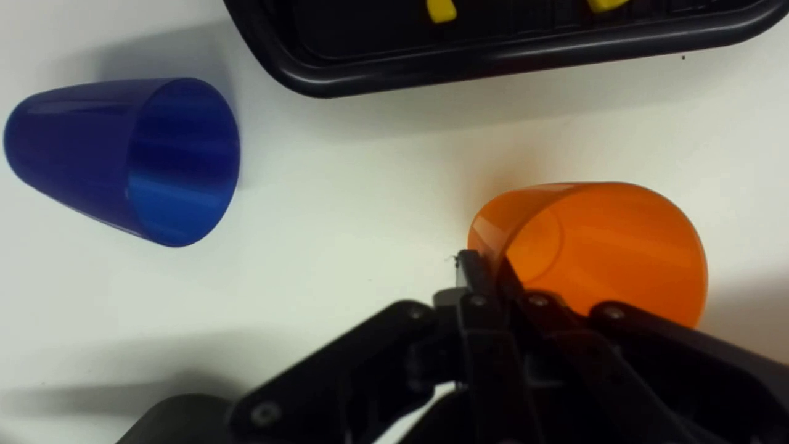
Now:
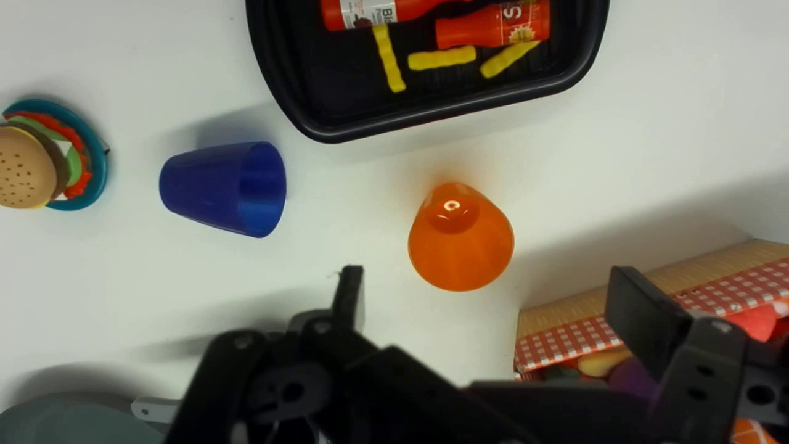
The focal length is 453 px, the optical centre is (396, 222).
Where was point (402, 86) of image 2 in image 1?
[450, 13]
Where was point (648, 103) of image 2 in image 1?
out of view
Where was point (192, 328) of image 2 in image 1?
[82, 372]
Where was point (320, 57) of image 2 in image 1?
out of view
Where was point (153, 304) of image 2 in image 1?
[22, 330]
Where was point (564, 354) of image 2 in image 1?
out of view
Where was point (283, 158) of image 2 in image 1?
[239, 119]
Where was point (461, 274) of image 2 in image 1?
hidden
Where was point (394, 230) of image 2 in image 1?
[405, 257]
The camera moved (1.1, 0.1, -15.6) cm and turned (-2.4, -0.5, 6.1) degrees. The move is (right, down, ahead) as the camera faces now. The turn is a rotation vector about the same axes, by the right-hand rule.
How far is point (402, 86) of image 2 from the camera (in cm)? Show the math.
Same point in image 1: (450, 13)
Lens distortion: small
With the camera's turn undone = (450, 13) rotated by (2.4, 0.5, -6.1) degrees = (431, -16)
Shift in y = -16 - 86 = -102 px
Pixels from centre = -16 - 222 = -238 px
Depth = (focal length * move down - pixels from centre * move ahead) / shift = (453 * 0.1 - (-238) * (-15.6)) / (-102) = (45.3 - 3712.8) / (-102) = -3667.5 / (-102) = 36.0 cm
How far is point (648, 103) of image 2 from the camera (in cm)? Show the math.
Same point in image 1: out of view, so can't triangulate
Estimated depth ≈ 36.6 cm
